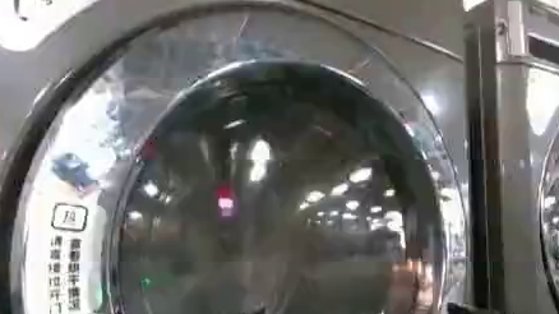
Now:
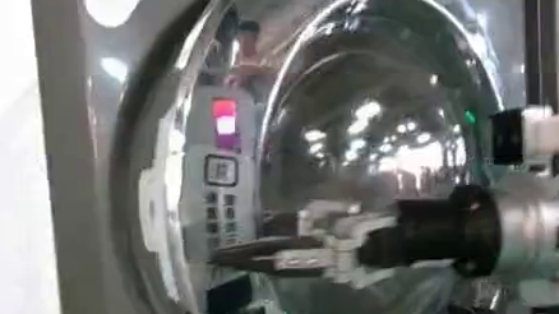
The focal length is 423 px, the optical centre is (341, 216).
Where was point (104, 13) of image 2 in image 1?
[8, 36]
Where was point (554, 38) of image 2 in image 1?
[495, 108]
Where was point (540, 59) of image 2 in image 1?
[482, 127]
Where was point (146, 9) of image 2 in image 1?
[60, 38]
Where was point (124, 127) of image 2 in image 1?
[18, 159]
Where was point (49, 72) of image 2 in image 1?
out of view
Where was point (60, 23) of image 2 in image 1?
out of view
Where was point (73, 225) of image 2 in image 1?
out of view
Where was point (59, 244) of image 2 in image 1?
out of view
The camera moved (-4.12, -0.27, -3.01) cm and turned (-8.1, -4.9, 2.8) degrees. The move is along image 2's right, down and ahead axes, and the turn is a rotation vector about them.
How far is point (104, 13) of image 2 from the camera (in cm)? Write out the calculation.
In image 1: (8, 36)
Lens distortion: small
Without the rotation = (8, 36) rotated by (8.1, 4.9, -2.8) degrees = (33, -9)
Disparity in x = 33 - 104 = -71 px
Pixels from centre = 33 - 341 = -308 px
Depth = (focal length · move right - pixels from centre · move ahead) / disparity = (423 · (-4.12) - (-308) · (-3.01)) / (-71) = (-1742.76 - 927.08) / (-71) = -2669.84 / (-71) = 37.6 cm
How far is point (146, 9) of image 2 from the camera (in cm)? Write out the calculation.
In image 1: (60, 38)
Lens distortion: small
Without the rotation = (60, 38) rotated by (8.1, 4.9, -2.8) degrees = (83, -11)
Disparity in x = 83 - 146 = -63 px
Pixels from centre = 83 - 341 = -258 px
Depth = (focal length · move right - pixels from centre · move ahead) / disparity = (423 · (-4.12) - (-258) · (-3.01)) / (-63) = (-1742.76 - 776.58) / (-63) = -2519.34 / (-63) = 40.0 cm
